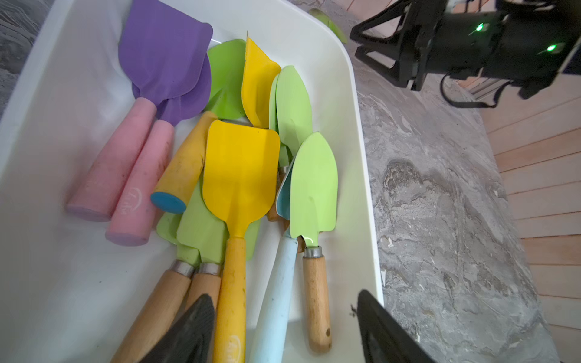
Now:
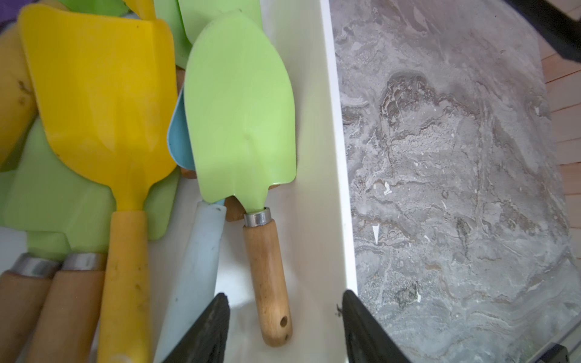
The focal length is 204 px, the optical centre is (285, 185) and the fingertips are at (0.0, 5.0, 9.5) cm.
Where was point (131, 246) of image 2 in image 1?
[240, 261]
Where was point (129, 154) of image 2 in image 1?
[239, 202]
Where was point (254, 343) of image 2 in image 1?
[300, 352]
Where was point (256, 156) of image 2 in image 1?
[314, 211]
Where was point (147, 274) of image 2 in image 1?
[246, 283]
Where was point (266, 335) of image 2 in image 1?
[315, 343]
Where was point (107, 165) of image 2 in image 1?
[227, 208]
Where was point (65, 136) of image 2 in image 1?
[210, 188]
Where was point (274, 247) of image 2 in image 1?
[323, 275]
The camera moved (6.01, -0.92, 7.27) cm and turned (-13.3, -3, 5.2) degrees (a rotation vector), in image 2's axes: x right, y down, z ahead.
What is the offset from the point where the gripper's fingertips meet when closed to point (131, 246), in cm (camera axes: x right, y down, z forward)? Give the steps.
In image 1: (240, 261)
Lens distortion: small
Without the rotation = (240, 261) rotated by (13.3, 3, -5.2) degrees = (258, 213)
Shift in x = 258 - 131 = 127 px
Pixels from centre = 258 - 285 = -27 px
Depth = (focal length * move right - pixels from centre * move ahead) / shift = (204 * 6.01 - (-27) * 7.27) / 127 = (1226.04 - (-196.29)) / 127 = 1422.33 / 127 = 11.2 cm
Right of the camera: about -8.5 cm
Down from the camera: about 3.1 cm
Offset = (right, down, depth) - fingertips = (-8.5, 3.1, 11.2) - (0.0, 5.0, 9.5) = (-8.5, -1.9, 1.7) cm
If I closed now, would that point be between the fingertips? no
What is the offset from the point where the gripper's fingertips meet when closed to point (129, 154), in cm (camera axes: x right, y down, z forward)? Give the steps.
In image 1: (239, 202)
Lens distortion: small
Without the rotation = (239, 202) rotated by (13.3, 3, -5.2) degrees = (249, 158)
Shift in x = 249 - 129 = 120 px
Pixels from centre = 249 - 285 = -36 px
Depth = (focal length * move right - pixels from centre * move ahead) / shift = (204 * 6.01 - (-36) * 7.27) / 120 = (1226.04 - (-261.72)) / 120 = 1487.76 / 120 = 12.4 cm
Right of the camera = (x - centre x) * depth / focal length = (129 - 285) * 12.4 / 204 = -9.5 cm
Down from the camera = (y - centre y) * depth / focal length = (154 - 185) * 12.4 / 204 = -1.9 cm
Offset = (right, down, depth) - fingertips = (-9.5, -1.9, 12.4) - (0.0, 5.0, 9.5) = (-9.5, -6.9, 2.9) cm
If I closed now, would that point be between the fingertips? no
